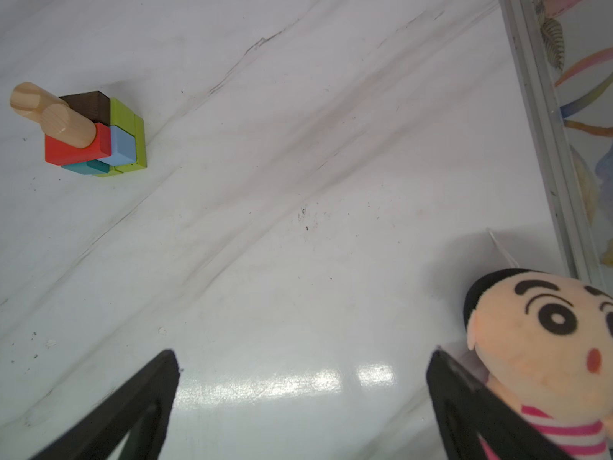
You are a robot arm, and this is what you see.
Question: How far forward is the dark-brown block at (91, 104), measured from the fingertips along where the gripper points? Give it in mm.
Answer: 228 millimeters

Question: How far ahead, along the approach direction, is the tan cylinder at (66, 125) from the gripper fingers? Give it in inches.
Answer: 7.3 inches

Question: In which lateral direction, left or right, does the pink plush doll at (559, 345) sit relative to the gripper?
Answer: right

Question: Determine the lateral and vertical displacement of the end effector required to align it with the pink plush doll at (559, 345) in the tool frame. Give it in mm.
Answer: right 184 millimeters, down 70 millimeters

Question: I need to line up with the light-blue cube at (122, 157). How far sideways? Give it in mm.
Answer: left 195 millimeters

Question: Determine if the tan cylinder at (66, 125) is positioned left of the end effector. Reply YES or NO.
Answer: YES

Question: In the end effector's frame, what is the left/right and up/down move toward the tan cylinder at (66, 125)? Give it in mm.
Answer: left 211 millimeters, up 53 millimeters

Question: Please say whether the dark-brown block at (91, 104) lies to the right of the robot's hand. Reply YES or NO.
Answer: NO

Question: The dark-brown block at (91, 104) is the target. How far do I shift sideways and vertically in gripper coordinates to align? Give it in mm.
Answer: left 214 millimeters, up 67 millimeters

